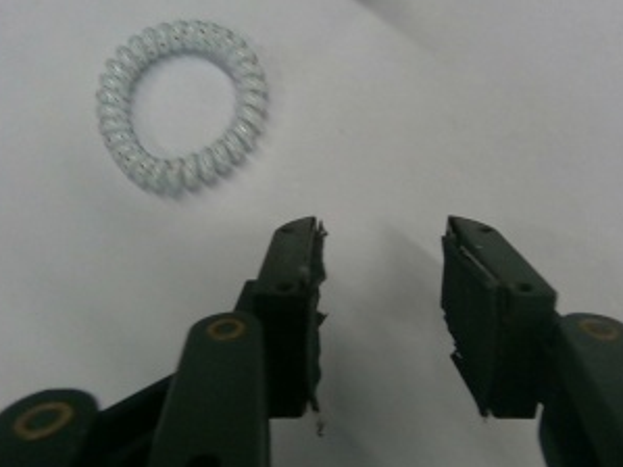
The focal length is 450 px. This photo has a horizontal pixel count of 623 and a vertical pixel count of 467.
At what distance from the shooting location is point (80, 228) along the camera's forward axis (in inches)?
5.62

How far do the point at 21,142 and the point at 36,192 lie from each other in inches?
0.69

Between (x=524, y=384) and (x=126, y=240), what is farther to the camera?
(x=126, y=240)

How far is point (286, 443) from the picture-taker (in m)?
0.130

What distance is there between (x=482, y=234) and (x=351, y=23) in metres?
0.087

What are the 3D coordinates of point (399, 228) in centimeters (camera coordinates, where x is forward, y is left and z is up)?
(13.1, -2.6, 0.2)

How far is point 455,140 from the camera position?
0.433ft

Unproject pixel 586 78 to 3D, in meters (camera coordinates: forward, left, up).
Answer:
(0.130, -0.083, 0.047)

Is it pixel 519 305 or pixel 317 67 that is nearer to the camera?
pixel 519 305

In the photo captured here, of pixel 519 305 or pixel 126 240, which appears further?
pixel 126 240

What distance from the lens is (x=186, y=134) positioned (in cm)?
14.2

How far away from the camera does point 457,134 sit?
0.434 ft

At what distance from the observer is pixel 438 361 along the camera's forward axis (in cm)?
12.6

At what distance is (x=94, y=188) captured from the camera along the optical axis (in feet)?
0.472

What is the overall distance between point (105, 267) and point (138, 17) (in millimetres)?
81

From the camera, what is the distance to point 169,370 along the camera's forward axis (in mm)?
136

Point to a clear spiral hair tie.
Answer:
[182,105]

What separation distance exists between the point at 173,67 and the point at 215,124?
0.024 m
